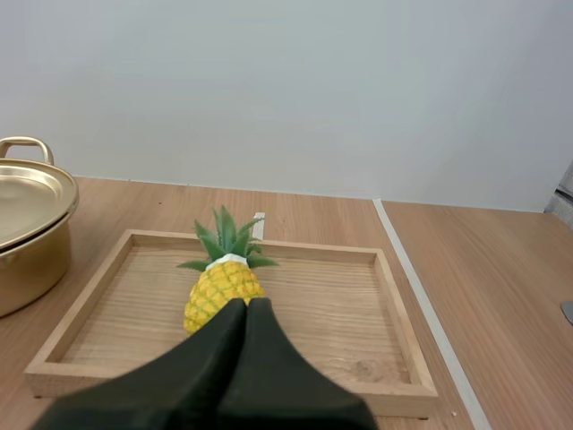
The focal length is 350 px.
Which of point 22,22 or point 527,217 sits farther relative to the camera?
point 527,217

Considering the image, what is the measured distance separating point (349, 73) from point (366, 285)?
248mm

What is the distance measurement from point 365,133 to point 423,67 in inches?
3.90

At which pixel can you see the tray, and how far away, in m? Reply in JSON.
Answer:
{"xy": [358, 359], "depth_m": 0.257}

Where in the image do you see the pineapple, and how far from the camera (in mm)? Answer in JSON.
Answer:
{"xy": [221, 280], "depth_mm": 234}

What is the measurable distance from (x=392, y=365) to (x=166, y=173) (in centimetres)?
36.9

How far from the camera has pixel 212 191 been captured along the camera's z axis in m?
0.48

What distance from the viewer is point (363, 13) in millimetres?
375

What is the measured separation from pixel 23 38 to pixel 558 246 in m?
0.68

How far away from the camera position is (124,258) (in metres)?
0.33

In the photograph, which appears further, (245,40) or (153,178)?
(153,178)

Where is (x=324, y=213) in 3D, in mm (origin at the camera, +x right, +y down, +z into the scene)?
(46, -6, 451)

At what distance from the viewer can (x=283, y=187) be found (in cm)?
48.6

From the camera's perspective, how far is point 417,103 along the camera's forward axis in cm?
42.6

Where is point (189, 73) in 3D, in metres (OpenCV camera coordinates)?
(-0.117, -0.170, 0.406)

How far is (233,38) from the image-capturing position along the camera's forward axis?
387 millimetres

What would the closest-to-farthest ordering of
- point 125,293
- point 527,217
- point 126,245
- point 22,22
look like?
1. point 125,293
2. point 126,245
3. point 22,22
4. point 527,217

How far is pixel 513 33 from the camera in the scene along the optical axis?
0.39 meters

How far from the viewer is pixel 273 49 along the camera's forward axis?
39.3cm
